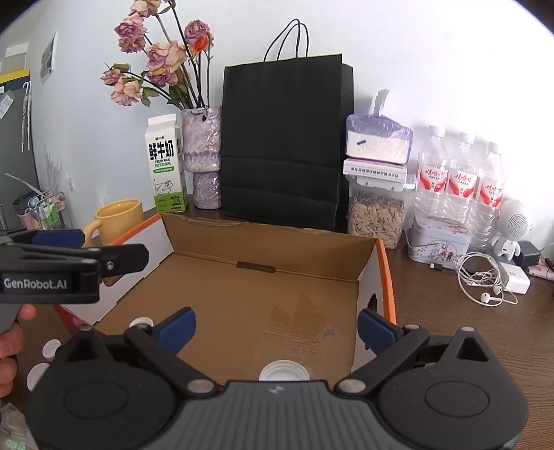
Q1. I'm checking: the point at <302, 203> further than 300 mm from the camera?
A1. Yes.

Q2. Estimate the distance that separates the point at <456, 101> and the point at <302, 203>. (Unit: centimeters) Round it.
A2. 37 cm.

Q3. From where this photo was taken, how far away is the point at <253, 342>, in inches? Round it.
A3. 10 in.

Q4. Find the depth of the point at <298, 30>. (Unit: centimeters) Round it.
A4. 39 cm.

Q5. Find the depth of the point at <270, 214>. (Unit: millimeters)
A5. 506 mm.

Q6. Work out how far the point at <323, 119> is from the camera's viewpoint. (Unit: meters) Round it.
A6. 0.38 m.

